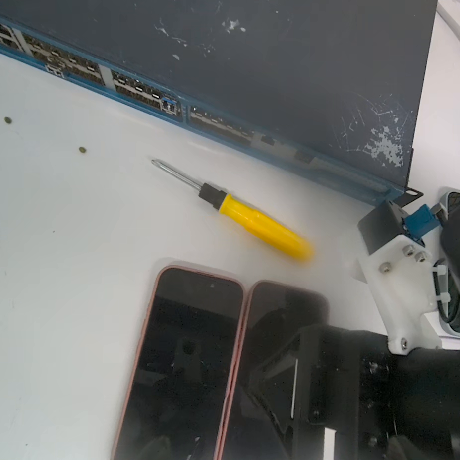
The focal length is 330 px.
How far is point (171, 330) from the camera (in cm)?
26.1
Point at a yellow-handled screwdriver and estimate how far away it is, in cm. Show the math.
Pixel: (259, 224)
Edge pixels: (151, 159), (311, 256)
Size in the image = √((311 − 151)² + (256 − 159)²) = 187 px
Real size ≈ 16.3 cm
Distance from the camera = focal length × real size / size in the image = 330 × 16.3 / 187 = 28.8 cm
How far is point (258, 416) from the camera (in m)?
0.266
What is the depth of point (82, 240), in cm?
26.8
